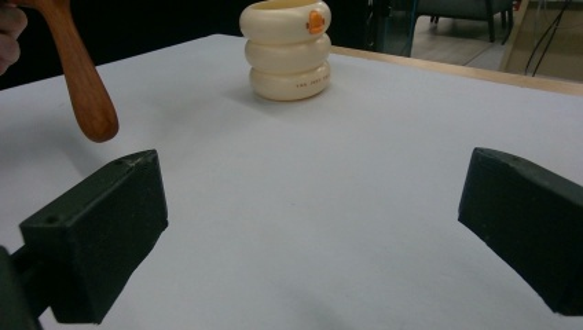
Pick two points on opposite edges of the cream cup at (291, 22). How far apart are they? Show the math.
Actual span ≈ 9.7 cm
Edges: (239, 22), (329, 22)
Span in pixels = 329 − 239 = 90 px
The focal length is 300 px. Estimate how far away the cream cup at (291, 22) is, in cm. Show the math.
Distance = focal length × actual span ÷ span in pixels = 300 × 9.7 ÷ 90 = 32.3 cm
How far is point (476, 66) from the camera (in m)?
2.294
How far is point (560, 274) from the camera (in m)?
0.066
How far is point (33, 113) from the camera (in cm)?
39.1
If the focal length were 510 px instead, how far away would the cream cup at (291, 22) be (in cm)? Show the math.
Distance = focal length × actual span ÷ span in pixels = 510 × 9.7 ÷ 90 = 55.0 cm
